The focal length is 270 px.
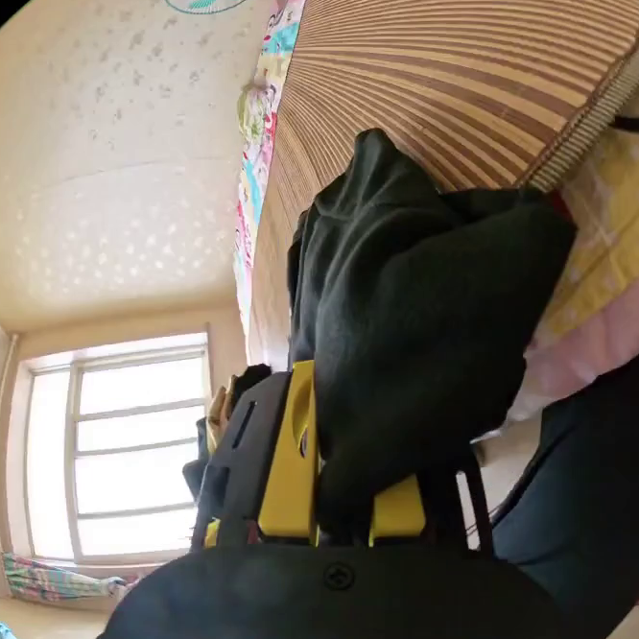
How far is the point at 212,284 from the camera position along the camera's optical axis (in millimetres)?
2617

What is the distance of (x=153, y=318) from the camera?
8.539 ft

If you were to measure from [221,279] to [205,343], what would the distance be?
660 mm

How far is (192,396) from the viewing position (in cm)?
248.6

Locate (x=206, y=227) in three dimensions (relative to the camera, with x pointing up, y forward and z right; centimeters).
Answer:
(77.6, 208.6, -92.5)

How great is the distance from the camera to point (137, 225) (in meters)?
1.843

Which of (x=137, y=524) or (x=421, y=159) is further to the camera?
(x=137, y=524)

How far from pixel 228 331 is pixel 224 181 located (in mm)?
1483

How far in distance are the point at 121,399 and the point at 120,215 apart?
1.767m

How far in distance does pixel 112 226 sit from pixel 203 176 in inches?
33.39

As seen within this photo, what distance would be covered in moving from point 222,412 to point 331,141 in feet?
3.156

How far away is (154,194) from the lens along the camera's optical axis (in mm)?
1697

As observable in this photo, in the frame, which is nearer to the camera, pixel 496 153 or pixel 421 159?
pixel 496 153

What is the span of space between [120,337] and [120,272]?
0.717m

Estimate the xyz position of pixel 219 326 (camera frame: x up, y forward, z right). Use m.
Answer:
(-0.053, 2.733, -1.055)

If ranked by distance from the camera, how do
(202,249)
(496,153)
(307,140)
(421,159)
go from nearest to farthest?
(496,153)
(421,159)
(307,140)
(202,249)

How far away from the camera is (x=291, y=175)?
0.694m

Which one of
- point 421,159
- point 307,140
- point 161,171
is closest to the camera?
point 421,159

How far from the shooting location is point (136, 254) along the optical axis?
2040 mm

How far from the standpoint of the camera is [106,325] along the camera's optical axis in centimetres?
240.4

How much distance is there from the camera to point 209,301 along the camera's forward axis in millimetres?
2794

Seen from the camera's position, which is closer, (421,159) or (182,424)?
(421,159)

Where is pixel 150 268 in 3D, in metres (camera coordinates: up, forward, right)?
(0.519, 2.204, -1.543)
